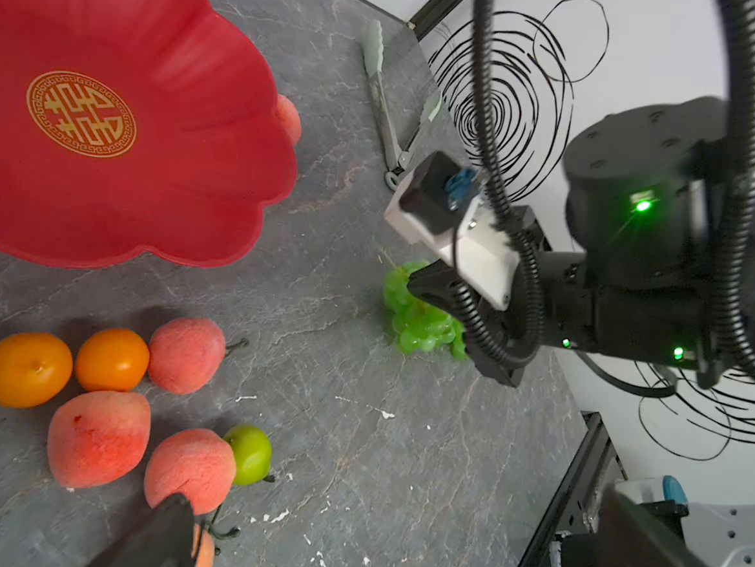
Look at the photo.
Compute the up-down displacement of the red scalloped fruit bowl at (8,45) from the gripper's pointing axis in the gripper's own frame. Give it in centimeters. Digits only. Positive means up.
7.9
Figure out the distance from the fingertips to the gold emblem at (76,107). Give it in centimeters. Digits only.
31.2
Is the gripper currently to the right of the pink-orange peach at (102,425), so that it must move left?
Yep.
How much left-right adjustment before the fingers are lined up with the red scalloped fruit bowl at (8,45) in centimeters? Digits only. Use signs: + is right.
-23.5
